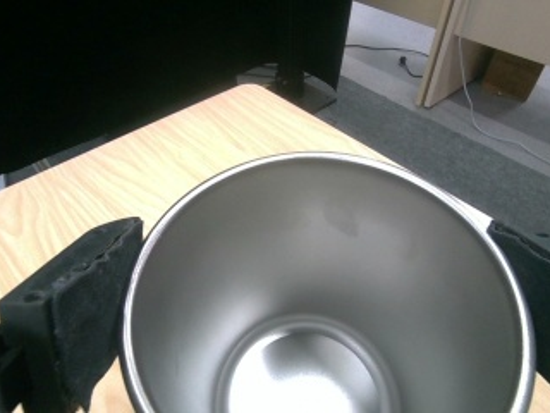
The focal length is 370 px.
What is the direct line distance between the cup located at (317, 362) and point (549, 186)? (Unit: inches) Roughly 59.4 inches.
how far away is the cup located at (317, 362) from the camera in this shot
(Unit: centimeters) It's about 10.3 centimeters away.
